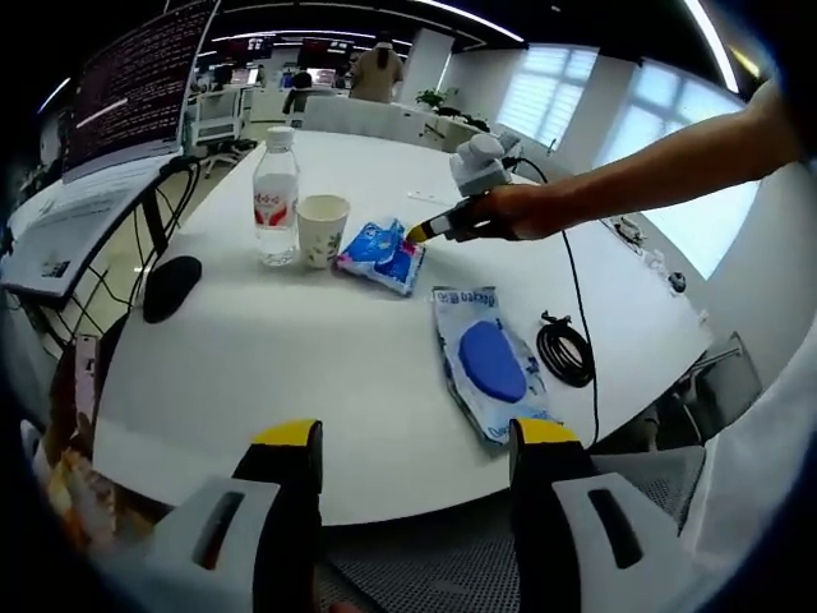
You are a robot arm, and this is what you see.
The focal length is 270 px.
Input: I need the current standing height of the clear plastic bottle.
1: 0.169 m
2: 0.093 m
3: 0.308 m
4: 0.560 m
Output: 1
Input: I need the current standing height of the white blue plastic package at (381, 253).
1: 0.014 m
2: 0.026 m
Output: 2
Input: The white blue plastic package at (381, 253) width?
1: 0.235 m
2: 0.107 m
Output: 2
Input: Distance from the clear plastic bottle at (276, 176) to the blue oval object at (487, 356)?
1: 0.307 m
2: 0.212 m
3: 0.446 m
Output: 1
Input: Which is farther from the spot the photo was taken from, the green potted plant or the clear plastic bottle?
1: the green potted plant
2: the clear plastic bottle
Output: 1
